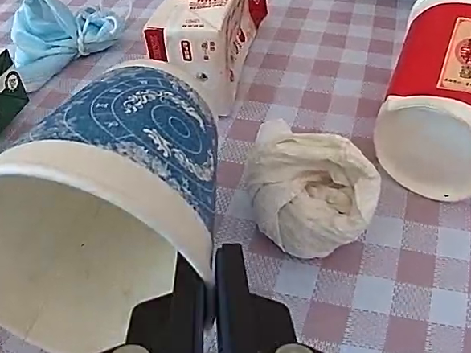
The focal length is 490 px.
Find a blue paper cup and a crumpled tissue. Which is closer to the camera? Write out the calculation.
Blue paper cup: at (110, 188), depth ≈ 10.1 cm
Crumpled tissue: at (315, 192), depth ≈ 17.3 cm
Compare the depths: 10.1 < 17.3
Answer: blue paper cup
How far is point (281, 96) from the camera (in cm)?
25.4
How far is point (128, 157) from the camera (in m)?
0.113
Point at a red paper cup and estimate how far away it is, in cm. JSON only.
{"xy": [460, 92], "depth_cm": 16.5}
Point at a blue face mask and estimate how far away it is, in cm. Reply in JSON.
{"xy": [58, 35], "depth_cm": 29.5}
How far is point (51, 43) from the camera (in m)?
0.292
